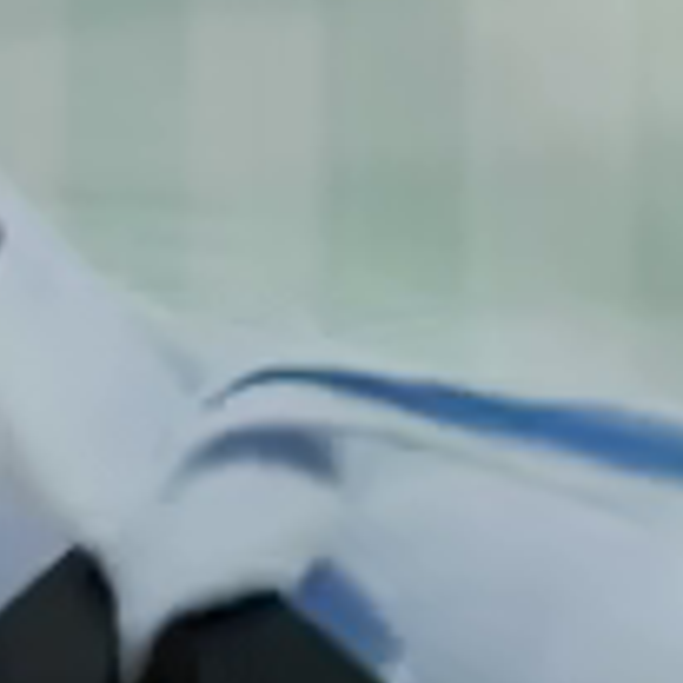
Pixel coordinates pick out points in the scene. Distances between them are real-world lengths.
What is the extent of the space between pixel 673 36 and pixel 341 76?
85 millimetres

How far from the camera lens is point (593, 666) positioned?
1.081 feet

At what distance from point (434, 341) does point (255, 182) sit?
68 mm

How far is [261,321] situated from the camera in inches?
16.23

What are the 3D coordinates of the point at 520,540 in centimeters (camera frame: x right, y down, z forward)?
(3.8, 4.2, 33.6)

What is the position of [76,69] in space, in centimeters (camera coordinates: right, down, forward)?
(-7.8, -8.0, 44.0)

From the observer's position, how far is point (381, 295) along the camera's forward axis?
400 millimetres

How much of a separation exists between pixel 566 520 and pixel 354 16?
0.15 meters

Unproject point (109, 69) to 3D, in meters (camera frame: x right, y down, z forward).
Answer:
(-0.067, -0.079, 0.436)

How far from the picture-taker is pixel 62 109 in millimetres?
441

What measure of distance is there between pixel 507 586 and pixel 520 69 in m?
0.13

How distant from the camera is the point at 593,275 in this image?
1.248 ft

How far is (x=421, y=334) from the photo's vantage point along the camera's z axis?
396 mm

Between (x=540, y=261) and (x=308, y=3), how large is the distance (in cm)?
9.7

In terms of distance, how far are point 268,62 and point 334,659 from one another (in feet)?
0.94

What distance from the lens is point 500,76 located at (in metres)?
0.39

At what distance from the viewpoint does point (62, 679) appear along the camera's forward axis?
143 millimetres

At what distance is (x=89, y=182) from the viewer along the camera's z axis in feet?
1.43
